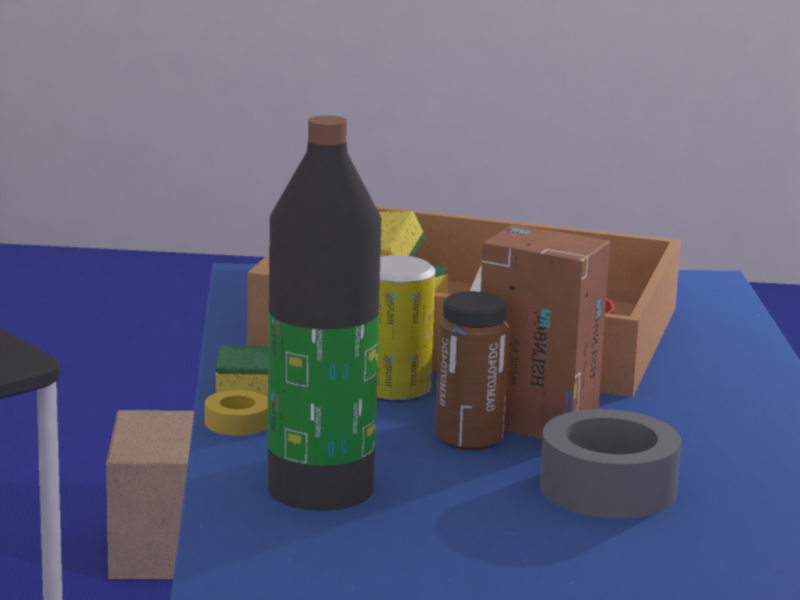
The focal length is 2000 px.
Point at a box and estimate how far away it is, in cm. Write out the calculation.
Location: (549, 321)
Edge pixels: (532, 436), (547, 230)
Size in pixels = √((547 − 532)² + (436 − 230)²) = 207 px
Real size ≈ 18.1 cm
Distance = focal length × real size ÷ size in pixels = 2000 × 18.1 ÷ 207 = 174.9 cm
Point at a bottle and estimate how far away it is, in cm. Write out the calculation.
Location: (323, 329)
Edge pixels: (322, 510), (326, 115)
Size in pixels = √((326 − 322)² + (510 − 115)²) = 395 px
Real size ≈ 31.7 cm
Distance = focal length × real size ÷ size in pixels = 2000 × 31.7 ÷ 395 = 160.5 cm
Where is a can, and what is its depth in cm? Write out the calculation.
Location: (405, 328)
Edge pixels: (403, 401), (408, 256)
Size in pixels = √((408 − 403)² + (401 − 256)²) = 145 px
Real size ≈ 13.2 cm
Distance = focal length × real size ÷ size in pixels = 2000 × 13.2 ÷ 145 = 182.1 cm
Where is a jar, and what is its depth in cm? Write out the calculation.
Location: (472, 370)
Edge pixels: (469, 450), (475, 291)
Size in pixels = √((475 − 469)² + (450 − 291)²) = 159 px
Real size ≈ 13.7 cm
Distance = focal length × real size ÷ size in pixels = 2000 × 13.7 ÷ 159 = 172.3 cm
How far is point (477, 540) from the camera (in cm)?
156.2
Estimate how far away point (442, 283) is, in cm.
208.2
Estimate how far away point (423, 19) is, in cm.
462.6
